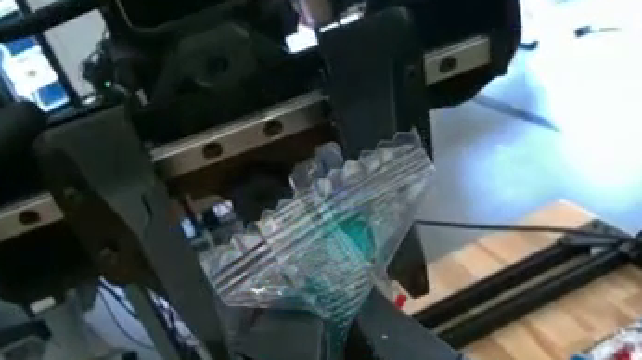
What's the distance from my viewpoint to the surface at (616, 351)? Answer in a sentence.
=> I'd estimate 58 centimeters.
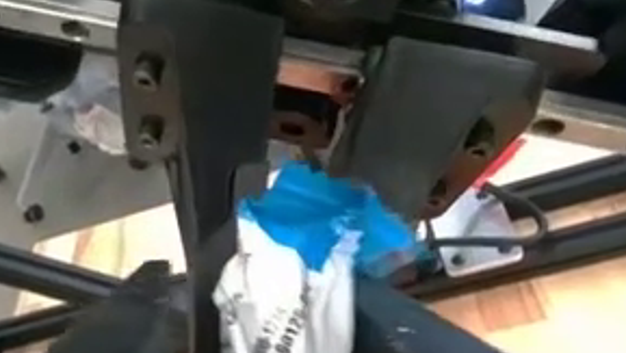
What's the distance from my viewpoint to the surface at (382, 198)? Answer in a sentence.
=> I'd estimate 13 centimeters.
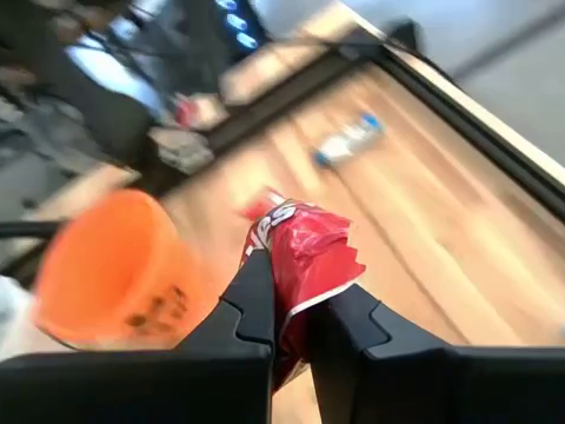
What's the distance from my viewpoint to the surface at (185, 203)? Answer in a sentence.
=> I'd estimate 58 centimeters.
